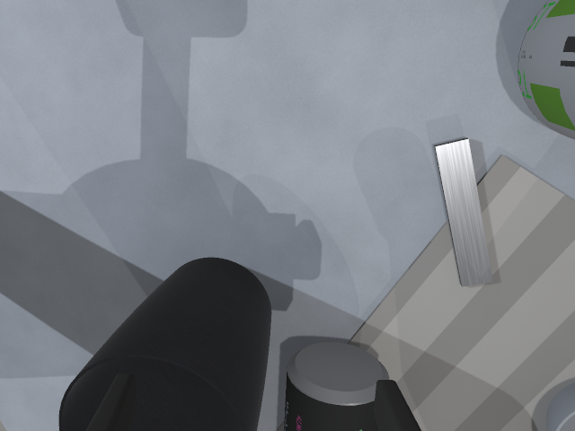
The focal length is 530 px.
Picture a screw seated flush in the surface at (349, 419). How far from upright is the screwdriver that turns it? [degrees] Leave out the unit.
14
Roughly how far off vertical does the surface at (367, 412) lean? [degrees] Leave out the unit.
56
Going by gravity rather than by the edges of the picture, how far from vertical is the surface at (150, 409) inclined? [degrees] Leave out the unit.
3
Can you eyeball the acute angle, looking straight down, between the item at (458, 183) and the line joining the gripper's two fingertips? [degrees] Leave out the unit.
74
